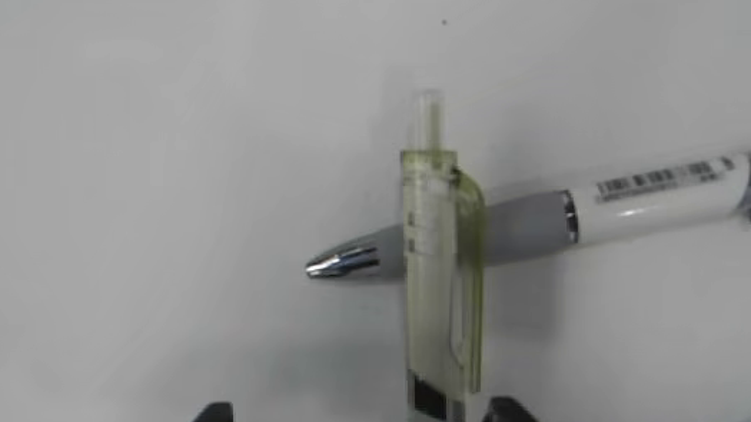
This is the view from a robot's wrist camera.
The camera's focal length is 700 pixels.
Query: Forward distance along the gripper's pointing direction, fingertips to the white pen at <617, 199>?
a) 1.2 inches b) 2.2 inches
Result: a) 1.2 inches
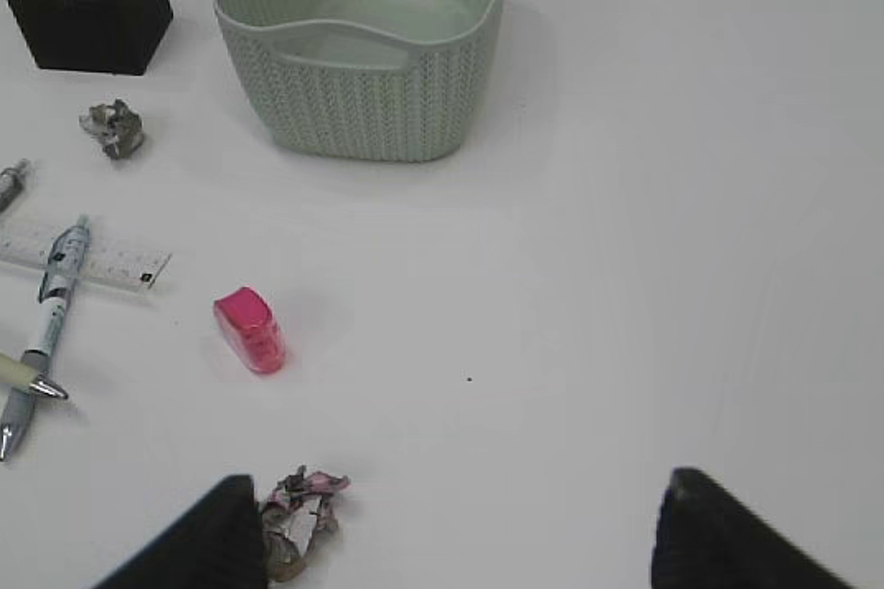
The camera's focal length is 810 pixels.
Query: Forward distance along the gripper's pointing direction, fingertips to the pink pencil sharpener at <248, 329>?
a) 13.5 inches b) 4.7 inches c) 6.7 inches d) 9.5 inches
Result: d) 9.5 inches
